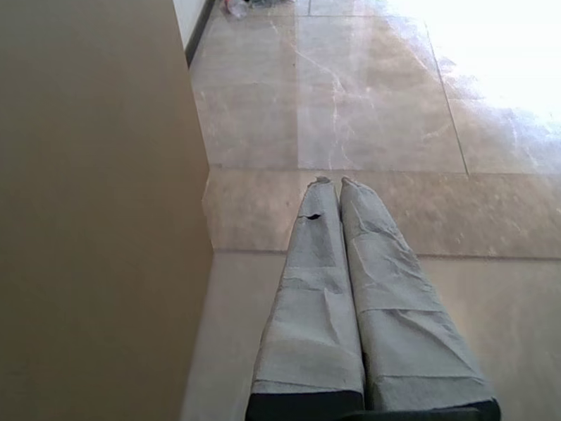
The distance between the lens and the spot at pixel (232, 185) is 107.0 cm.
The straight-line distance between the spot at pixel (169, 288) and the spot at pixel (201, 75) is 91.2 cm.
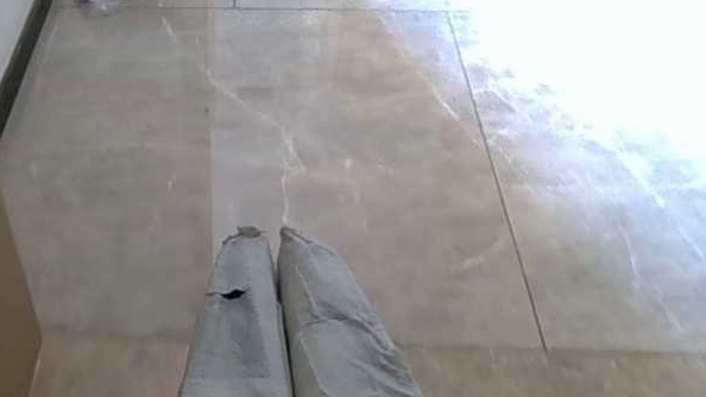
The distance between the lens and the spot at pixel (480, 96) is 137.6 cm.
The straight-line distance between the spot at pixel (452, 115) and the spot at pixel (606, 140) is 23.6 cm.
